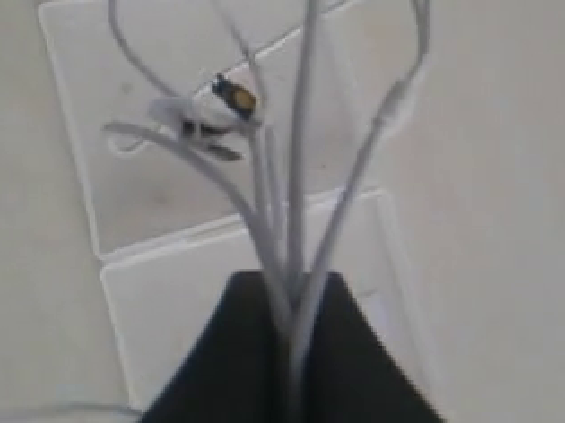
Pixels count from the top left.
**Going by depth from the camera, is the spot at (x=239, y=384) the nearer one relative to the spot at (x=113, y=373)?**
Yes.

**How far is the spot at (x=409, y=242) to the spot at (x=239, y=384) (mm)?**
266

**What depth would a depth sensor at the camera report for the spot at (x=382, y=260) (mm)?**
347

